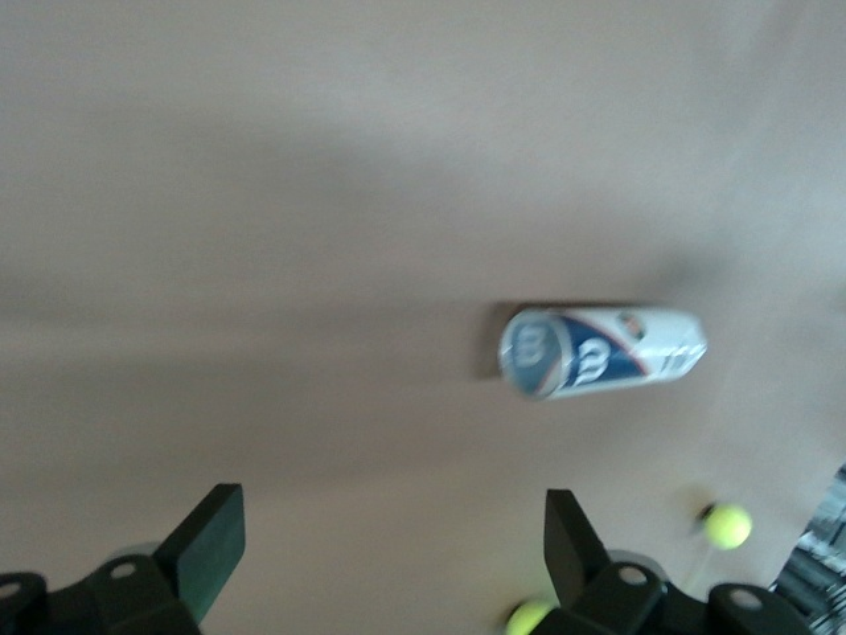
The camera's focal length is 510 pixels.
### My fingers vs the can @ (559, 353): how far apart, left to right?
right 11.4 cm

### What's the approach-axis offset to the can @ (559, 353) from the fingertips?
23.9 cm

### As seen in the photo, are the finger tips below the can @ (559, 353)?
yes

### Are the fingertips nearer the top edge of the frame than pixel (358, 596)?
yes

